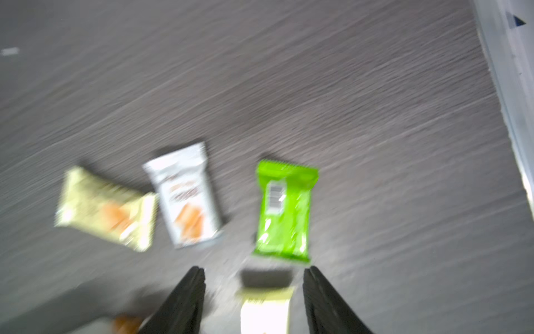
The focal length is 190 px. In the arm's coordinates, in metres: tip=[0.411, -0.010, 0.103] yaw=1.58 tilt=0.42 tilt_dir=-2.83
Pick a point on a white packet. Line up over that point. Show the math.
White packet: pixel (177, 171)
Where the gripper would land: (271, 222)
Gap right in the image ≈ -0.089 m
Gap up in the image ≈ 0.043 m
Image right, in the arm's axes = (cos(yaw), sin(yaw)) = (cos(1.58), sin(1.58)) = (-0.009, 1.000)
Image up, in the arm's axes = (-sin(yaw), cos(yaw)) = (-1.000, -0.009)
Move = gap right * image right + gap up * image up = -0.089 * (-0.009, 1.000) + 0.043 * (-1.000, -0.009) = (-0.042, -0.089) m
New position = tip + move = (0.411, -0.010) + (-0.042, -0.089) = (0.369, -0.099) m
Distance to move = sqrt((-0.042)^2 + (-0.089)^2) = 0.098 m
Lined up before moving (within 0.02 m)? 0.098 >= 0.02, so no
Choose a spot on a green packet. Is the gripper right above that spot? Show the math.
Green packet: pixel (286, 181)
Where the gripper would land: (271, 222)
Gap right in the image ≈ 0.013 m
Gap up in the image ≈ 0.035 m
Image right, in the arm's axes = (cos(yaw), sin(yaw)) = (cos(1.58), sin(1.58)) = (-0.009, 1.000)
Image up, in the arm's axes = (-sin(yaw), cos(yaw)) = (-1.000, -0.009)
Move = gap right * image right + gap up * image up = 0.013 * (-0.009, 1.000) + 0.035 * (-1.000, -0.009) = (-0.035, 0.013) m
New position = tip + move = (0.411, -0.010) + (-0.035, 0.013) = (0.376, 0.003) m
Distance to move = sqrt((-0.035)^2 + 0.013^2) = 0.037 m
Lined up (within 0.02 m)? 0.037 >= 0.02, so no
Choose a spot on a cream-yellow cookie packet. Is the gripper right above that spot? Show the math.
Cream-yellow cookie packet: pixel (101, 208)
Where the gripper would land: (271, 222)
Gap right in the image ≈ -0.165 m
Gap up in the image ≈ 0.008 m
Image right, in the arm's axes = (cos(yaw), sin(yaw)) = (cos(1.58), sin(1.58)) = (-0.009, 1.000)
Image up, in the arm's axes = (-sin(yaw), cos(yaw)) = (-1.000, -0.009)
Move = gap right * image right + gap up * image up = -0.165 * (-0.009, 1.000) + 0.008 * (-1.000, -0.009) = (-0.007, -0.165) m
New position = tip + move = (0.411, -0.010) + (-0.007, -0.165) = (0.404, -0.175) m
Distance to move = sqrt((-0.007)^2 + (-0.165)^2) = 0.165 m
Lined up (within 0.02 m)? 0.165 >= 0.02, so no
